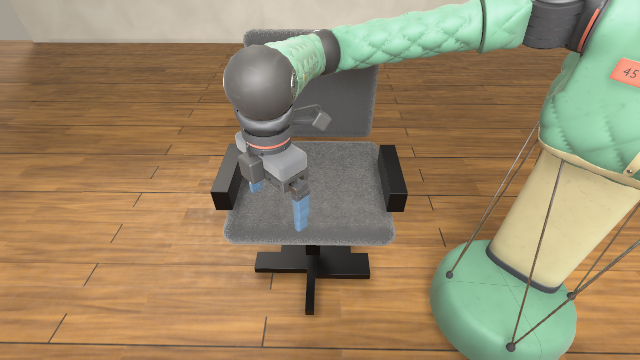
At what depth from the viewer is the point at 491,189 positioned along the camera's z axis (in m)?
2.029

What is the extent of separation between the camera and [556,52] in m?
3.790

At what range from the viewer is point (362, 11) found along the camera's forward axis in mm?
3784

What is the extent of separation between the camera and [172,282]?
1.546 m

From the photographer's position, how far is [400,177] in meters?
1.117

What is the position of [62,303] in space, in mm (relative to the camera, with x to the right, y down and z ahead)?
(-1184, 568, 1467)

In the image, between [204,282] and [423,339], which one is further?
[204,282]

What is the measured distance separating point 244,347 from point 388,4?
3.818 meters

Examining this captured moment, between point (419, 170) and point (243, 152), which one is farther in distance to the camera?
point (419, 170)

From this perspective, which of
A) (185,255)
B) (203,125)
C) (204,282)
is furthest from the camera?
(203,125)

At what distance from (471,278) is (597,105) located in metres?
0.852

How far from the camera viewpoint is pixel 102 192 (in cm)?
201.7

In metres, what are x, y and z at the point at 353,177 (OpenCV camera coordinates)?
(0.132, -0.010, 1.254)

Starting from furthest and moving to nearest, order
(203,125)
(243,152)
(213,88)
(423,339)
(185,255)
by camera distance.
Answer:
(213,88) → (203,125) → (185,255) → (423,339) → (243,152)

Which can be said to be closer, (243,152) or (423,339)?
(243,152)

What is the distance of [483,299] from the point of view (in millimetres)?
1247

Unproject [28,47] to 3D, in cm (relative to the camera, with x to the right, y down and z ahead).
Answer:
(-361.5, -164.3, 395.7)

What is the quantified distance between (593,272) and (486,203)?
23.12 inches

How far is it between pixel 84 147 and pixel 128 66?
155.2 cm

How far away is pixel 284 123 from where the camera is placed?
402 millimetres

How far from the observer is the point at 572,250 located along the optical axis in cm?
110.3

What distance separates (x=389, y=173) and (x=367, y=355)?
2.485 ft

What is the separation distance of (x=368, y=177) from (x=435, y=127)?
61.70 inches
